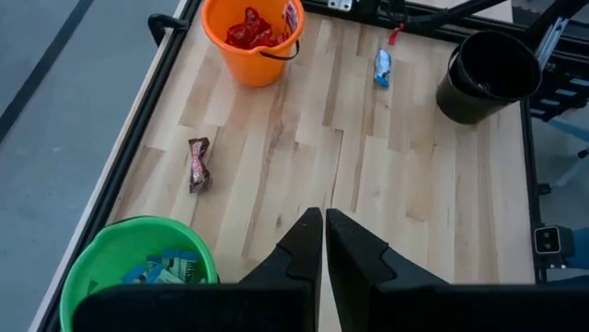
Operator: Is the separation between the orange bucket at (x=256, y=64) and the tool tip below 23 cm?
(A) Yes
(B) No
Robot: B
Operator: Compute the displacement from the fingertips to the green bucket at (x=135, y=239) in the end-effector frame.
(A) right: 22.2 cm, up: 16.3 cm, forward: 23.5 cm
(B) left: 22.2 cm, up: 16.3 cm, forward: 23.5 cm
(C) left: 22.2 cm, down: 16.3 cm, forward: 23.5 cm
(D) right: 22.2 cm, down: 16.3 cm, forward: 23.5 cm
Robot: C
